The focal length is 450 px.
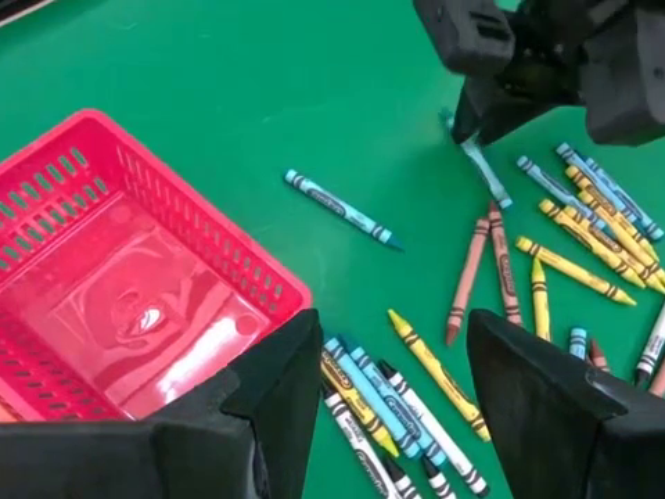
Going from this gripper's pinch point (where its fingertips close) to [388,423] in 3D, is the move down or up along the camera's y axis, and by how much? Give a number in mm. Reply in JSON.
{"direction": "down", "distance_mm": 77}

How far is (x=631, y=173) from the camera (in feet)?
1.14

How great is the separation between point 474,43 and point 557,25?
6.9cm

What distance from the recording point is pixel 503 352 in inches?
3.27

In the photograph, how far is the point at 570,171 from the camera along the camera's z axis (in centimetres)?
33.1

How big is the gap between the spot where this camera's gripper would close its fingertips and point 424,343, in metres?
0.18

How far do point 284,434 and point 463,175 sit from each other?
0.929 feet

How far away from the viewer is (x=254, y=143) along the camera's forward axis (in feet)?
1.00

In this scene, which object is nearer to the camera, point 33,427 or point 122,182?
point 33,427

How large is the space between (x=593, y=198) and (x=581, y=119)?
77mm

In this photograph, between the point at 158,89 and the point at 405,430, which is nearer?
the point at 405,430

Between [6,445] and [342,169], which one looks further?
[342,169]

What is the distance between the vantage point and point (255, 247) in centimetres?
22.5

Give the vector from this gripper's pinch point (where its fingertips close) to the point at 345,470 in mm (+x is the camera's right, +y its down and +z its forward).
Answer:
(-8, 100, 134)

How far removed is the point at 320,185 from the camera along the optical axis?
0.991 ft

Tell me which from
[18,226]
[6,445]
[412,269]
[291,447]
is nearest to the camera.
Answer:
[6,445]

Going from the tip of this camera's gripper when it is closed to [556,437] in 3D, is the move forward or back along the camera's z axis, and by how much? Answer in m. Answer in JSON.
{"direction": "back", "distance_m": 0.043}

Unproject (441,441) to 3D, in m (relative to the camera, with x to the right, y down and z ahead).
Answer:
(0.062, 0.109, 0.250)

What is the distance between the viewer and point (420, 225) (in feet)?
0.99

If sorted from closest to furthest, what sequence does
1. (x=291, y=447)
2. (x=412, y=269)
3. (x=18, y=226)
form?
(x=291, y=447)
(x=18, y=226)
(x=412, y=269)

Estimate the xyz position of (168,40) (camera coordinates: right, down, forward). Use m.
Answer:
(-0.116, -0.147, 0.322)

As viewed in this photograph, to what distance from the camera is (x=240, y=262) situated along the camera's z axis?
0.789ft

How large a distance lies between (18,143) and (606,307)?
1.302 feet

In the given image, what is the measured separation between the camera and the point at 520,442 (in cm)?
7.8

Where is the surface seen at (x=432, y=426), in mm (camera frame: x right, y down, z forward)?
(58, 101, 253)

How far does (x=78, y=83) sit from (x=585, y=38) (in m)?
0.31

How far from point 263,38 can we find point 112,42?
0.339 feet
